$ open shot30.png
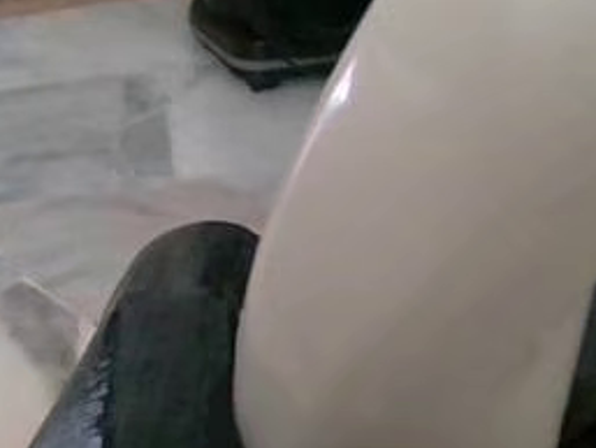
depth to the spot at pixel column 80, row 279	1.21 meters
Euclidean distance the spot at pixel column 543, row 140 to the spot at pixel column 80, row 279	1.17 meters
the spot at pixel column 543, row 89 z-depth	0.08 meters
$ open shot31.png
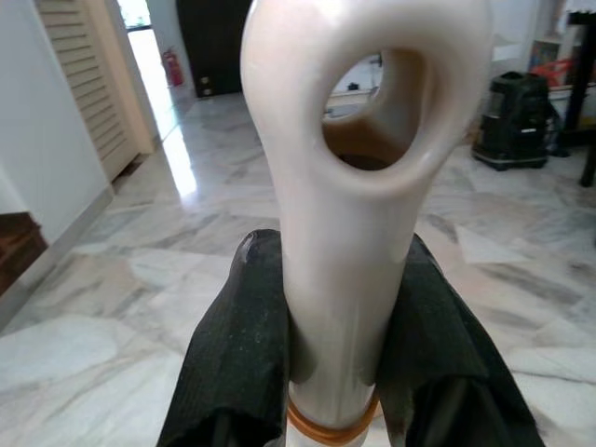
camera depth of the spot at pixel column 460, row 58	0.06 meters
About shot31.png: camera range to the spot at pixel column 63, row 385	1.03 meters
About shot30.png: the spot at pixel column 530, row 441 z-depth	0.07 meters
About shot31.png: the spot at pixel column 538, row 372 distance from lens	0.91 meters
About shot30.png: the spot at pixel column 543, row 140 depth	0.08 meters
